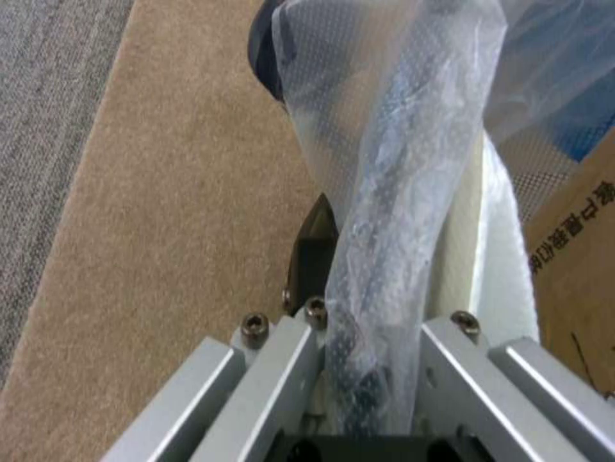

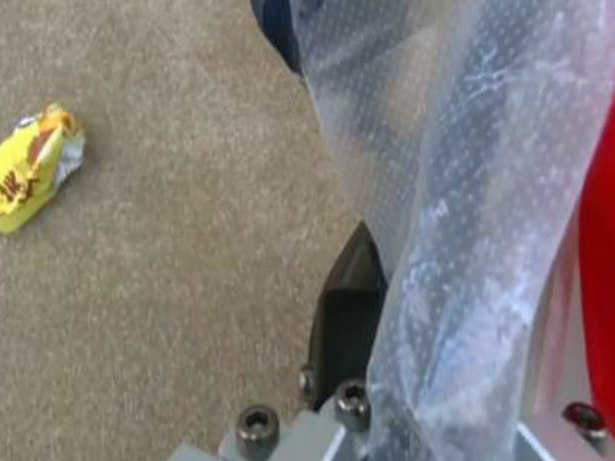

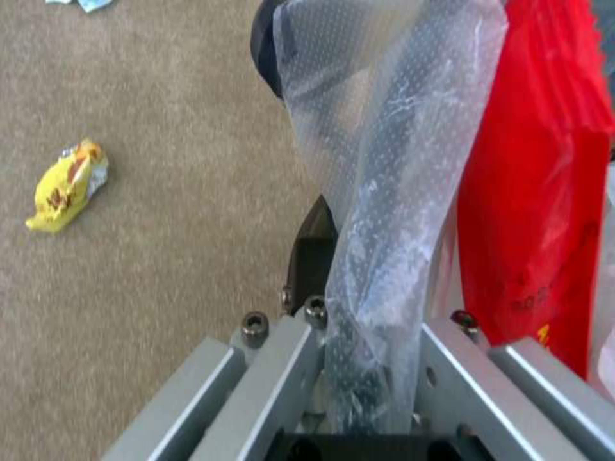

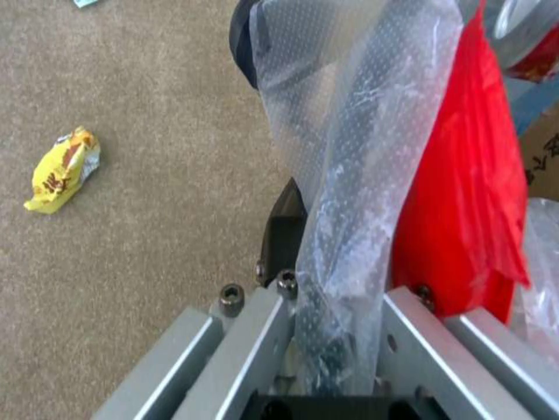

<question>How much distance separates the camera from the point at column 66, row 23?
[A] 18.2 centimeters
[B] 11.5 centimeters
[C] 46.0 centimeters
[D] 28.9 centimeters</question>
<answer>C</answer>
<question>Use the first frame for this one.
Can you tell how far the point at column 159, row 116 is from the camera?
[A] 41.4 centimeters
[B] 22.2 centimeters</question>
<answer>A</answer>
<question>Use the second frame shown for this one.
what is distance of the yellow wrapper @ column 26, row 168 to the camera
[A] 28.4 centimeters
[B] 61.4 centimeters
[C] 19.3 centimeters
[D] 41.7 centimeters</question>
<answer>D</answer>
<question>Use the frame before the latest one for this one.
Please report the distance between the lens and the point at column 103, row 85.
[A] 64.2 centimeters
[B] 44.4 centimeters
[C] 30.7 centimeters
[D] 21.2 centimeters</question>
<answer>B</answer>
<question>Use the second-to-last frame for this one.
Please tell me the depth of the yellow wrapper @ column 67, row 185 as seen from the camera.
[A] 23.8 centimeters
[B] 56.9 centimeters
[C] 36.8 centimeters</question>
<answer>C</answer>
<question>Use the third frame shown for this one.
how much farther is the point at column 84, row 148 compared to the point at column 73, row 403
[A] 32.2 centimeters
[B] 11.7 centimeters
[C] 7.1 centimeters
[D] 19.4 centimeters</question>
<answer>C</answer>
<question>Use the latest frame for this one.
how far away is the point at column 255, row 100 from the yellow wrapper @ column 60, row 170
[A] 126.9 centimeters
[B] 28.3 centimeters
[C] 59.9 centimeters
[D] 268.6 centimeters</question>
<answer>B</answer>
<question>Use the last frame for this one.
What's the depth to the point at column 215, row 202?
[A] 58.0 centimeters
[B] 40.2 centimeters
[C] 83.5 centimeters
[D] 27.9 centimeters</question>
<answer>B</answer>
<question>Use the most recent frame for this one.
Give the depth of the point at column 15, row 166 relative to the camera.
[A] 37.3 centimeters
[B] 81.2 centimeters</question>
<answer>A</answer>
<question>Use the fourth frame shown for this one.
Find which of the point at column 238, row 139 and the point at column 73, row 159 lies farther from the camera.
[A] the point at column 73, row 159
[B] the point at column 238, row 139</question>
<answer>B</answer>
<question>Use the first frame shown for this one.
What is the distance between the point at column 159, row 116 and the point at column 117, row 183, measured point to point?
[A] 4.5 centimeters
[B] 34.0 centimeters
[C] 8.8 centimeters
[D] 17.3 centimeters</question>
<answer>C</answer>
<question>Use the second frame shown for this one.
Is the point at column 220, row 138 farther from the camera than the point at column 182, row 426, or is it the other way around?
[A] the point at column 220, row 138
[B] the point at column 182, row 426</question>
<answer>A</answer>
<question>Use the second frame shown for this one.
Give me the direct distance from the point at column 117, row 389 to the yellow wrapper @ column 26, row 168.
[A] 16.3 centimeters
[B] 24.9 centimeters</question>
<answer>A</answer>
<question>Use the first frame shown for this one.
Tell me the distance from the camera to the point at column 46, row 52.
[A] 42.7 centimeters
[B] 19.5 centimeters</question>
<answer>A</answer>
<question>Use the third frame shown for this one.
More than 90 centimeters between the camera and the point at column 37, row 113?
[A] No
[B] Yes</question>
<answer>A</answer>
